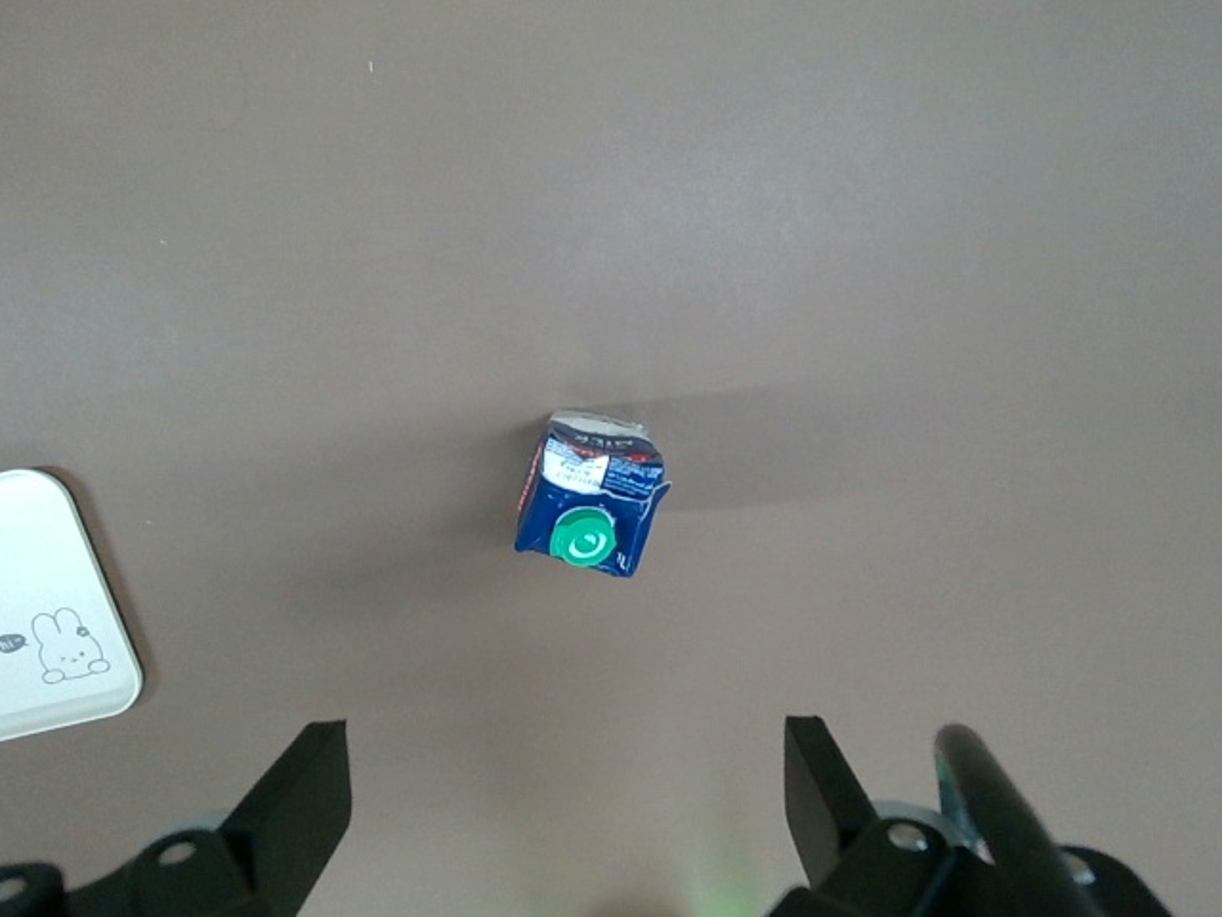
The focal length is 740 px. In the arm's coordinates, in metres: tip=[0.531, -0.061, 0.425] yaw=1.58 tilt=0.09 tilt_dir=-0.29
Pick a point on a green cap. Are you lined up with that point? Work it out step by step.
Green cap: pixel (583, 535)
Spot straight below the gripper: (602, 487)
Error right in the picture ≈ -0.011 m
Error up in the picture ≈ -0.026 m
Picture right, in the arm's axes = (cos(yaw), sin(yaw)) = (cos(1.58), sin(1.58)) = (-0.009, 1.000)
Picture up, in the arm's axes = (-sin(yaw), cos(yaw)) = (-1.000, -0.009)
Move = error right · picture right + error up · picture up = -0.011 · (-0.009, 1.000) + (-0.026) · (-1.000, -0.009) = (0.026, -0.011) m
Goal = tip + move = (0.531, -0.061) + (0.026, -0.011) = (0.557, -0.072) m
Distance to move = √(0.026² + (-0.011)²) = 0.028 m
Lined up (within 0.02 m)? 0.028 ≥ 0.02, so no
